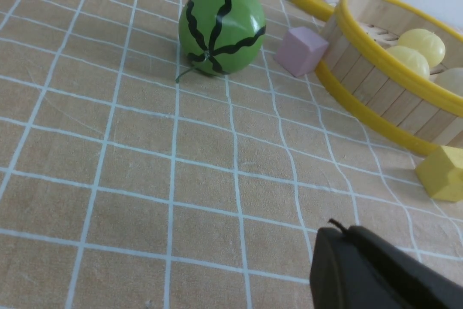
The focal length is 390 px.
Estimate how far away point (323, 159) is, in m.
0.33
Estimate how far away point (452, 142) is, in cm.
37.9
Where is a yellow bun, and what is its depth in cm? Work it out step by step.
Position in the image: (406, 55)
Edge pixels: (394, 46), (429, 71)
Span in the image = sqrt((429 - 394)^2 + (71 - 46)^2) = 43 px
Actual span ≈ 4.3 cm
Distance = focal length * actual span / span in the image = 390 * 4.3 / 43 = 39.0 cm
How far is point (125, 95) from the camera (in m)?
0.29
